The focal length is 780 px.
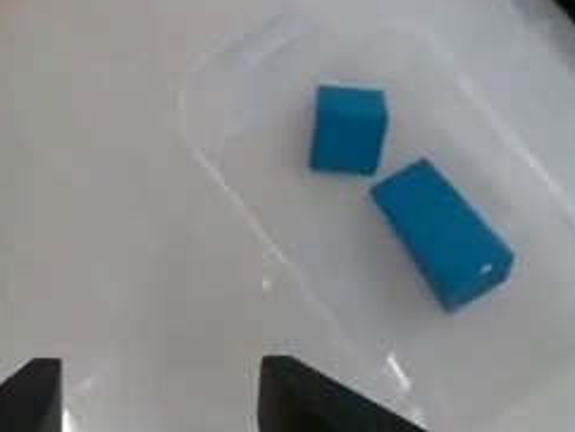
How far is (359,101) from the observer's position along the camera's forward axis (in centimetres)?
36.8

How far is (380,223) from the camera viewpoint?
37.9 cm

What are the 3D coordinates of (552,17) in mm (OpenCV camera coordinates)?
(118, -91, 405)

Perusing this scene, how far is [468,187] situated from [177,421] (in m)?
0.172

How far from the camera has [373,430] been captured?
8.4cm

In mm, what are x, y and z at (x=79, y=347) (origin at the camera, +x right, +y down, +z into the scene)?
(-97, 61, 352)

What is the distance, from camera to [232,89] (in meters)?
0.384

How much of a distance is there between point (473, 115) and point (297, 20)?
3.69 inches

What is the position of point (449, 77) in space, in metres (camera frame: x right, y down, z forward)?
(0.072, -0.064, 0.395)

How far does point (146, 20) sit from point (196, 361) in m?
0.169

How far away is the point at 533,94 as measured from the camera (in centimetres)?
39.7

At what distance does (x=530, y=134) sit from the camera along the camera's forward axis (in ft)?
1.292

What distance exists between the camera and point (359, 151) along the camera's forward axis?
36.8 centimetres

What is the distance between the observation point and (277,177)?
0.378 meters

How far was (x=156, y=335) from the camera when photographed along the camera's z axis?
1.173 feet

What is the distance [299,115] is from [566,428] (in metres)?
0.183

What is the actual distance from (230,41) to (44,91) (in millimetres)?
94

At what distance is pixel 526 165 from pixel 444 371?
101 millimetres
